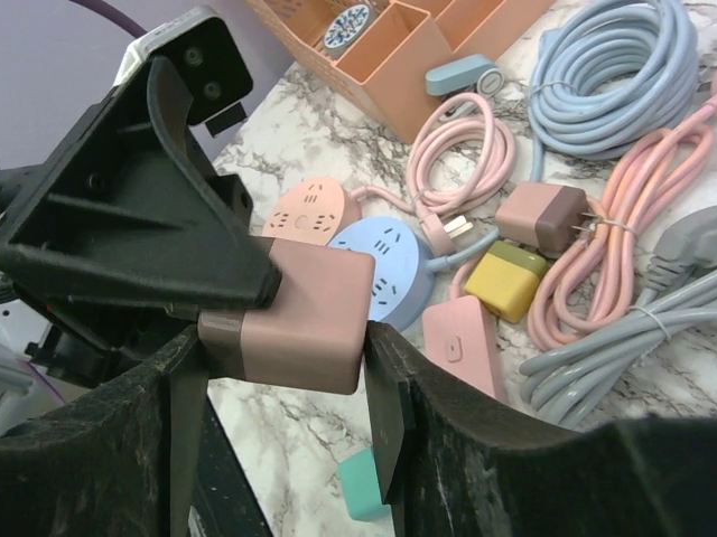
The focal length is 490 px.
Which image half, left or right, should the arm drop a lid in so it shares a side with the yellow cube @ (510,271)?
right
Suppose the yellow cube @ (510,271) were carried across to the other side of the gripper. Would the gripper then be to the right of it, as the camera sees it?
yes
